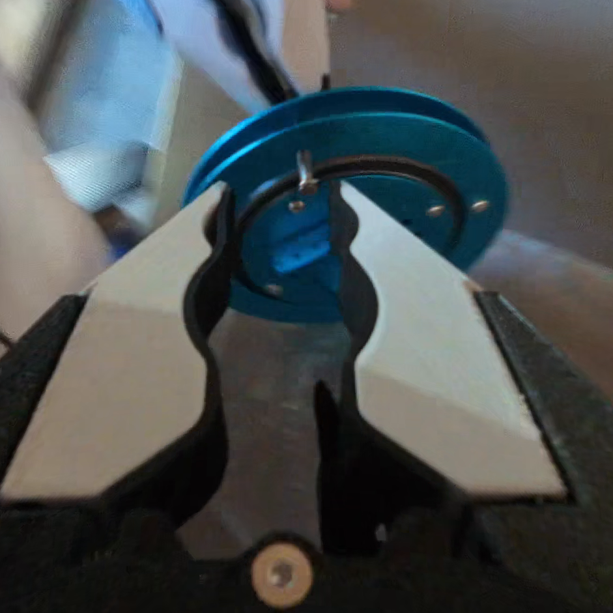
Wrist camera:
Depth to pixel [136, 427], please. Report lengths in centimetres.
7.2 centimetres.
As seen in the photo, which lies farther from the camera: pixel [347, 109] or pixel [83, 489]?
Pixel [347, 109].
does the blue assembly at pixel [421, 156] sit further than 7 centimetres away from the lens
Yes.
